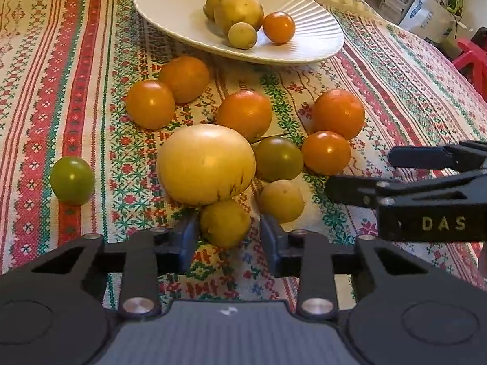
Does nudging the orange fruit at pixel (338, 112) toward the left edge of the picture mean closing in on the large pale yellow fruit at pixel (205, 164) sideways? Yes.
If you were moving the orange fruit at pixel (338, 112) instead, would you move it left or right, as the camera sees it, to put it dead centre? Left.
